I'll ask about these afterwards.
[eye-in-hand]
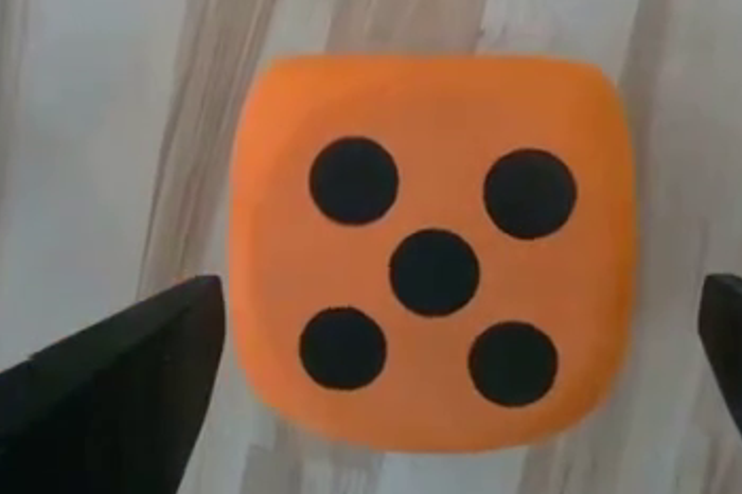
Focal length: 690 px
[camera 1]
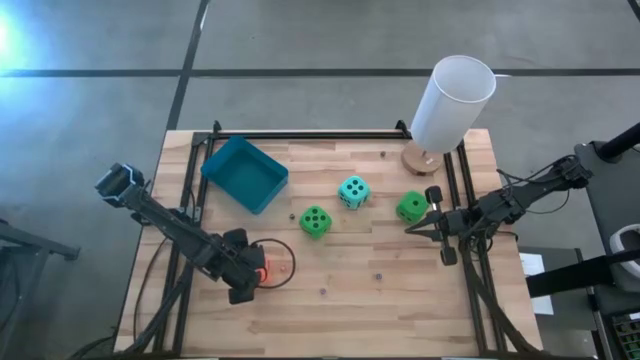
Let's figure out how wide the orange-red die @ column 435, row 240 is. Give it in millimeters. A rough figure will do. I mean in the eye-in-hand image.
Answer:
77 mm
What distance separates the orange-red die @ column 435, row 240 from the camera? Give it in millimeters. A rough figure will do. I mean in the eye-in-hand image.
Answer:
127 mm
